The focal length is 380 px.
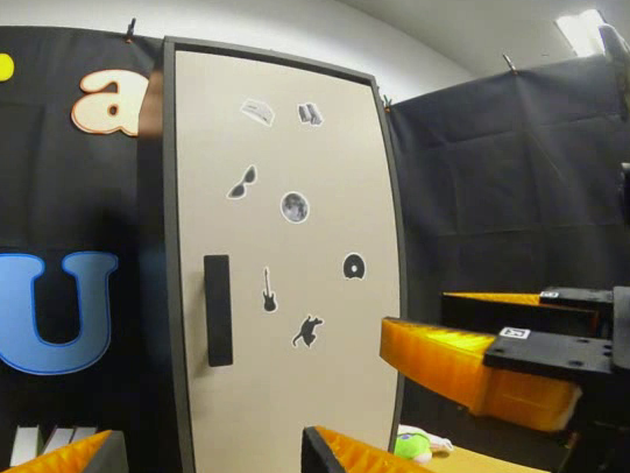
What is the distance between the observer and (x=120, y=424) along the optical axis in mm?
700

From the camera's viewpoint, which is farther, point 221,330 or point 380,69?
point 380,69

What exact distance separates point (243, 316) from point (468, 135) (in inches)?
45.87

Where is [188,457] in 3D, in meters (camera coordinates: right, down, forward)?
(-0.155, 0.351, 0.412)

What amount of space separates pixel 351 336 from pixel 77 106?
0.89 m

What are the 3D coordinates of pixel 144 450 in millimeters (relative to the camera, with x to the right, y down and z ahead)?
(-387, 613, 716)

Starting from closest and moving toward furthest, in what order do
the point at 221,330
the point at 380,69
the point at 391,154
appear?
1. the point at 221,330
2. the point at 391,154
3. the point at 380,69

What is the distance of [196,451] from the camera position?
420mm

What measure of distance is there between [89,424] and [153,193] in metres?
0.66

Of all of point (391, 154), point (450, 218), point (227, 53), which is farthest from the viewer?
point (450, 218)

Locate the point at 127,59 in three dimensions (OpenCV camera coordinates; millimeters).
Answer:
(-509, -613, 889)

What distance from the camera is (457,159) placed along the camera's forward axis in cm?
128.9

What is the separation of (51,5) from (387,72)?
56.46 inches

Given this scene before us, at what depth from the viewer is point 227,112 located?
0.52 meters

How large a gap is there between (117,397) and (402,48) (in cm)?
215.8

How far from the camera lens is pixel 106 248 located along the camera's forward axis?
0.77 m

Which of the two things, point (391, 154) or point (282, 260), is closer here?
point (282, 260)

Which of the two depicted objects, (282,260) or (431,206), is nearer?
(282,260)

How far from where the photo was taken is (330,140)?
60.4 centimetres

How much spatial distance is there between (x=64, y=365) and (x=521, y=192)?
1.43 m

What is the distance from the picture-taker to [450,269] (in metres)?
1.26

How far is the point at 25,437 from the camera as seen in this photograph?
0.39 metres

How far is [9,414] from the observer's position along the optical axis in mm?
539
